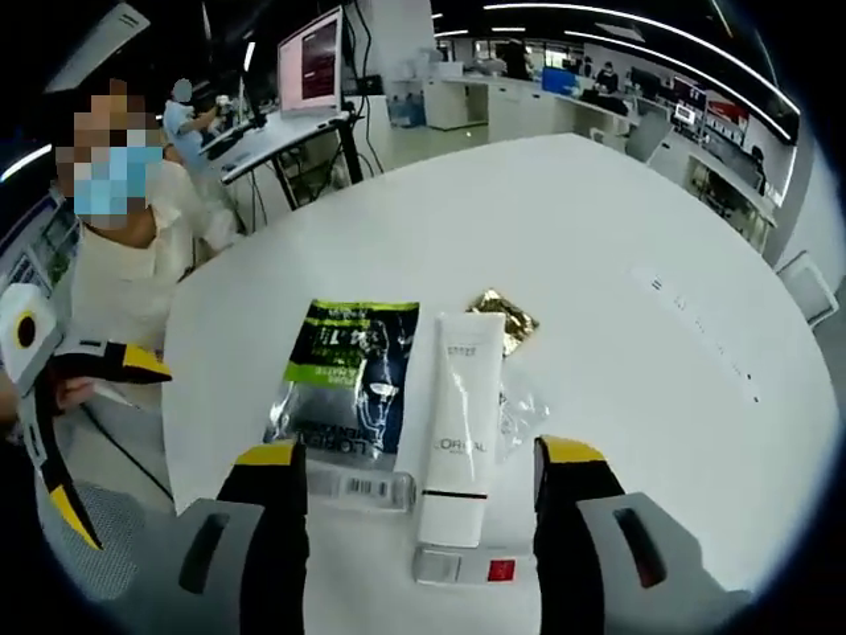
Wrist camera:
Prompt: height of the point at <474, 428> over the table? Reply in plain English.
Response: Measured up from the table, the point at <474, 428> is at 26 mm.

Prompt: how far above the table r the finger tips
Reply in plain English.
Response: To bring its tips level with the table, the hand must descend 75 mm.

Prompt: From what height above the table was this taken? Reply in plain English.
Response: The camera is 210 mm above the table.

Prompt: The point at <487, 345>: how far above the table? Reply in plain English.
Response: Measured up from the table, the point at <487, 345> is at 16 mm.

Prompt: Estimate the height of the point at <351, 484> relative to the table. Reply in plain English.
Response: Measured up from the table, the point at <351, 484> is at 29 mm.

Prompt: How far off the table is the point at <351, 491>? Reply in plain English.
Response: Measured up from the table, the point at <351, 491> is at 30 mm.

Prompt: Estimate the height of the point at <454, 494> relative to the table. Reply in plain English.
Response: Relative to the table, the height of the point at <454, 494> is 29 mm.

